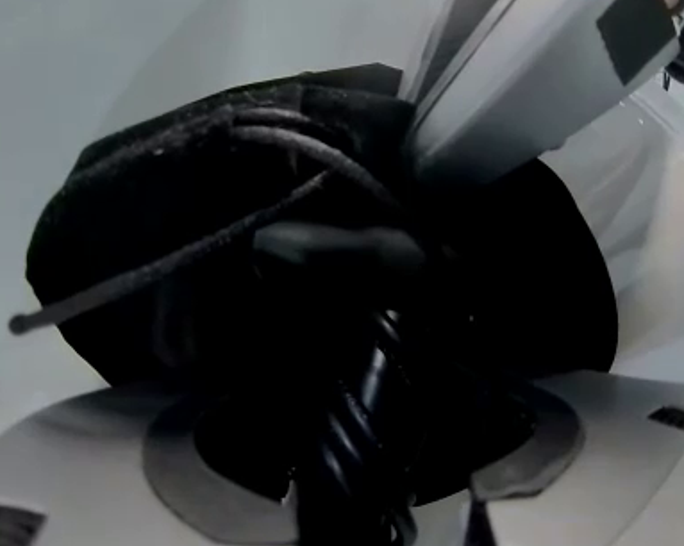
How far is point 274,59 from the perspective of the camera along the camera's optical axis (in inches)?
5.50

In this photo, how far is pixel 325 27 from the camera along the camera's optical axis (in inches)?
4.67

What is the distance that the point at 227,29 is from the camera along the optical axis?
0.115m

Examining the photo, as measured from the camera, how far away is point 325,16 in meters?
0.114

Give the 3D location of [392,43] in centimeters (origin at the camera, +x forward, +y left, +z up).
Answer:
(11.5, -2.7, 12.8)

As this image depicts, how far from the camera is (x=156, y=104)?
110 millimetres

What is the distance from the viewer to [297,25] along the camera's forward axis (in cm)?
12.2

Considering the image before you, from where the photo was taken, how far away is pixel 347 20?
0.370 ft

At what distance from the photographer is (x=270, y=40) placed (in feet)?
0.428

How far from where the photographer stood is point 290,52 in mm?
135

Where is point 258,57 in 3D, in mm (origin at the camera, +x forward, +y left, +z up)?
(139, 59, 140)
